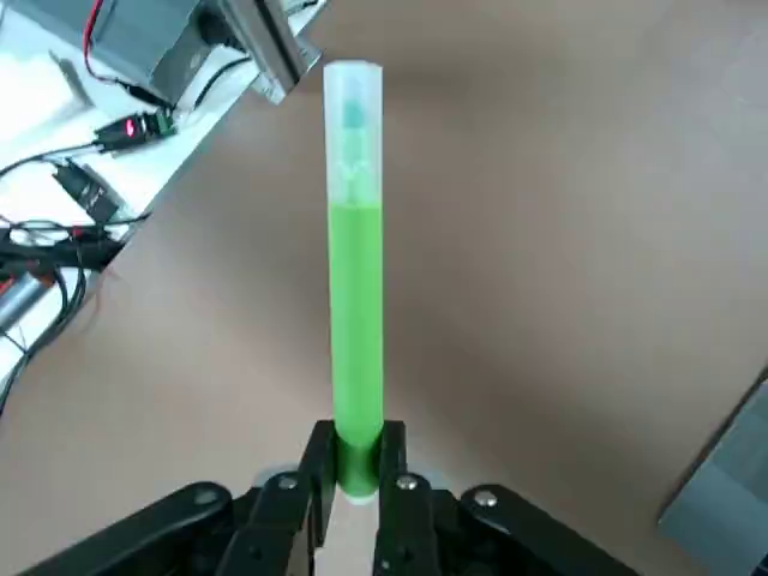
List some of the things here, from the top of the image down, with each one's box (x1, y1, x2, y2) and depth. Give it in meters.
1. gray metal box: [13, 0, 210, 103], 0.476 m
2. black electronic adapter: [95, 109, 176, 152], 0.516 m

